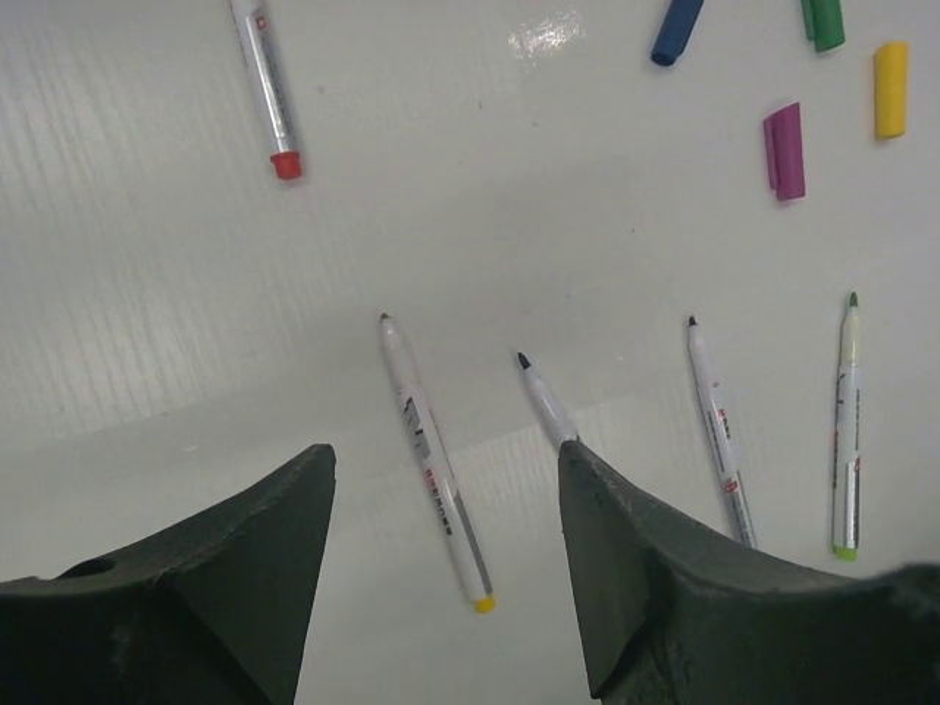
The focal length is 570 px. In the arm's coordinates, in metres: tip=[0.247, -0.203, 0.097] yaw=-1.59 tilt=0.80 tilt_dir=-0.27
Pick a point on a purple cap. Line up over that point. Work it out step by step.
Purple cap: at (782, 128)
Where the gripper would land: (403, 407)
Gap right in the picture ≈ 0.168 m
Gap up in the picture ≈ 0.122 m
Picture right, in the arm's axes = (cos(yaw), sin(yaw)) = (cos(-1.59), sin(-1.59)) = (-0.019, -1.000)
Picture up, in the arm's axes = (-sin(yaw), cos(yaw)) = (1.000, -0.019)
Move = gap right × picture right + gap up × picture up = 0.168 × (-0.019, -1.000) + 0.122 × (1.000, -0.019) = (0.119, -0.170) m
Target = tip + move = (0.247, -0.203) + (0.119, -0.170) = (0.366, -0.373) m
Distance to move = √(0.119² + (-0.170)²) = 0.208 m
Lined up before moving (within 0.02 m)? 0.208 ≥ 0.02, so no
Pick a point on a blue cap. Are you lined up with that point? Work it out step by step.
Blue cap: at (677, 28)
Where the gripper would land: (403, 407)
Gap right in the picture ≈ 0.112 m
Gap up in the picture ≈ 0.156 m
Picture right, in the arm's axes = (cos(yaw), sin(yaw)) = (cos(-1.59), sin(-1.59)) = (-0.019, -1.000)
Picture up, in the arm's axes = (-sin(yaw), cos(yaw)) = (1.000, -0.019)
Move = gap right × picture right + gap up × picture up = 0.112 × (-0.019, -1.000) + 0.156 × (1.000, -0.019) = (0.154, -0.115) m
Target = tip + move = (0.247, -0.203) + (0.154, -0.115) = (0.401, -0.318) m
Distance to move = √(0.154² + (-0.115)²) = 0.192 m
Lined up (within 0.02 m)? 0.192 ≥ 0.02, so no
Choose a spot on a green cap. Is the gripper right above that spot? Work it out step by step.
Green cap: at (830, 37)
Where the gripper would land: (403, 407)
Gap right in the picture ≈ 0.191 m
Gap up in the picture ≈ 0.164 m
Picture right, in the arm's axes = (cos(yaw), sin(yaw)) = (cos(-1.59), sin(-1.59)) = (-0.019, -1.000)
Picture up, in the arm's axes = (-sin(yaw), cos(yaw)) = (1.000, -0.019)
Move = gap right × picture right + gap up × picture up = 0.191 × (-0.019, -1.000) + 0.164 × (1.000, -0.019) = (0.160, -0.194) m
Target = tip + move = (0.247, -0.203) + (0.160, -0.194) = (0.407, -0.397) m
Distance to move = √(0.160² + (-0.194)²) = 0.251 m
Lined up (within 0.02 m)? 0.251 ≥ 0.02, so no
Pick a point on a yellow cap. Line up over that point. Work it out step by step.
Yellow cap: at (892, 55)
Where the gripper would land: (403, 407)
Gap right in the picture ≈ 0.227 m
Gap up in the picture ≈ 0.160 m
Picture right, in the arm's axes = (cos(yaw), sin(yaw)) = (cos(-1.59), sin(-1.59)) = (-0.019, -1.000)
Picture up, in the arm's axes = (-sin(yaw), cos(yaw)) = (1.000, -0.019)
Move = gap right × picture right + gap up × picture up = 0.227 × (-0.019, -1.000) + 0.160 × (1.000, -0.019) = (0.156, -0.230) m
Target = tip + move = (0.247, -0.203) + (0.156, -0.230) = (0.403, -0.433) m
Distance to move = √(0.156² + (-0.230)²) = 0.278 m
Lined up before moving (within 0.02 m)? 0.278 ≥ 0.02, so no
